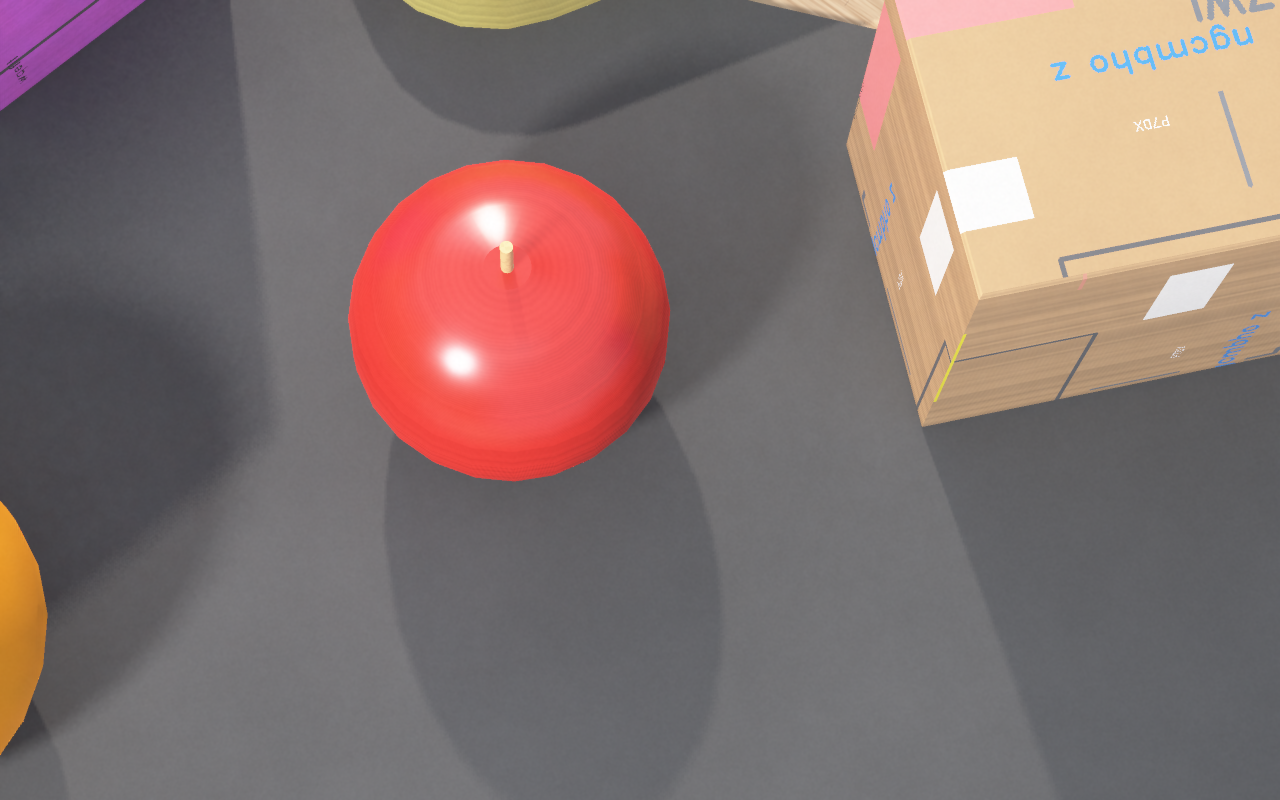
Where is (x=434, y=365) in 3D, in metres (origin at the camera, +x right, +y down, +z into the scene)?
(-0.039, -0.007, 0.480)

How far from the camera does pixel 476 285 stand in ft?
1.570

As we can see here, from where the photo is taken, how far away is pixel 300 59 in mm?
557

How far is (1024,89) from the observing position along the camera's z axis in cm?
47.5

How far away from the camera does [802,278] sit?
544mm

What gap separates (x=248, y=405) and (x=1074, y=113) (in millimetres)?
182

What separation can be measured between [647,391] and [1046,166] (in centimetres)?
9.0

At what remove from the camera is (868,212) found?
0.544 meters

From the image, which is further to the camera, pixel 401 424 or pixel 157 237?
pixel 157 237

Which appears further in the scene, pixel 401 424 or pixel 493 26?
pixel 493 26

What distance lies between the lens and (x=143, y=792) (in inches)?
19.87

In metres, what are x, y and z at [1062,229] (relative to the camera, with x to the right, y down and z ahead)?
(0.078, -0.032, 0.466)

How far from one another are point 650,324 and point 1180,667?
0.133 m

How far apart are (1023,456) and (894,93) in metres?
0.087

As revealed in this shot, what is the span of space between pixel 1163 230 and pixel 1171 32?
0.134ft

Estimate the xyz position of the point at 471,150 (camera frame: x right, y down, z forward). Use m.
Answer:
(-0.037, -0.055, 0.551)

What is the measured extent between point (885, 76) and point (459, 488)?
4.82 inches

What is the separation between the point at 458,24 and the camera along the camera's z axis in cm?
56.0

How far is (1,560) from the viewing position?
1.528 feet

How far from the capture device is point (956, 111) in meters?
0.473

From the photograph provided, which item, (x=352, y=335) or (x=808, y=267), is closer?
(x=352, y=335)
